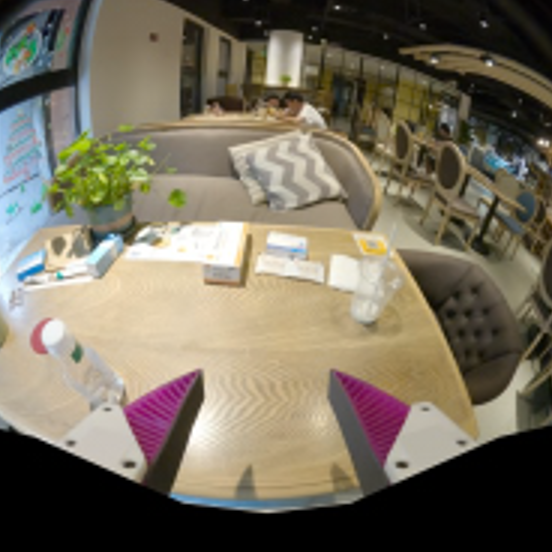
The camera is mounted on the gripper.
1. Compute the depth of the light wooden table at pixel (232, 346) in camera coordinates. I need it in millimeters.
411
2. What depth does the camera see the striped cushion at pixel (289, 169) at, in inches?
48
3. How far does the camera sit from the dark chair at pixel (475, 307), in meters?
0.70
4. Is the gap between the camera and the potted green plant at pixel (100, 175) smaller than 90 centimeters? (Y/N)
Y
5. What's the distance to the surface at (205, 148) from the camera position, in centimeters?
135
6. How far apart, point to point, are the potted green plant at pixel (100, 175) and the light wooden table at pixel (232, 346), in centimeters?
46
